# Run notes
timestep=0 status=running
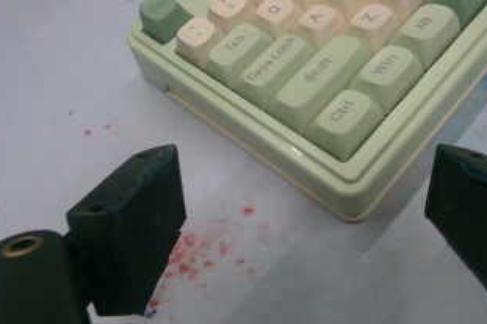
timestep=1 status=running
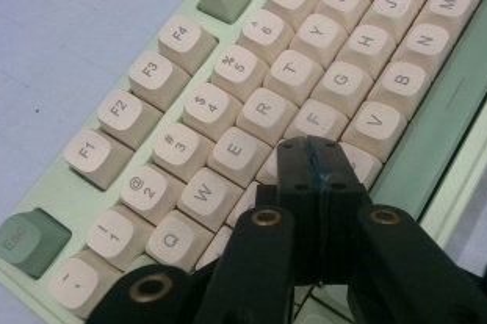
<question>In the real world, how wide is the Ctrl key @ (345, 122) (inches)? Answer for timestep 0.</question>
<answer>0.9 inches</answer>
